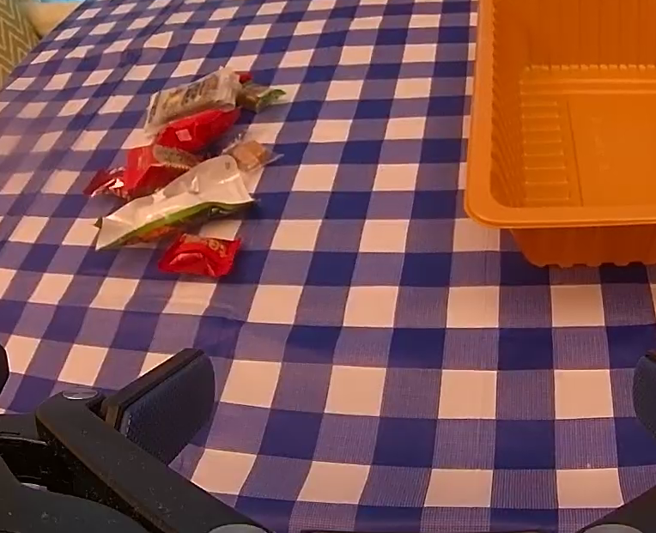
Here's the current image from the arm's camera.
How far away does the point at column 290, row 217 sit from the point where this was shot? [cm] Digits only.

42.6

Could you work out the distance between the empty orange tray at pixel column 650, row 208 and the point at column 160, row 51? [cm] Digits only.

52.6

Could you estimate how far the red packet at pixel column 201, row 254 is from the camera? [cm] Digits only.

39.6

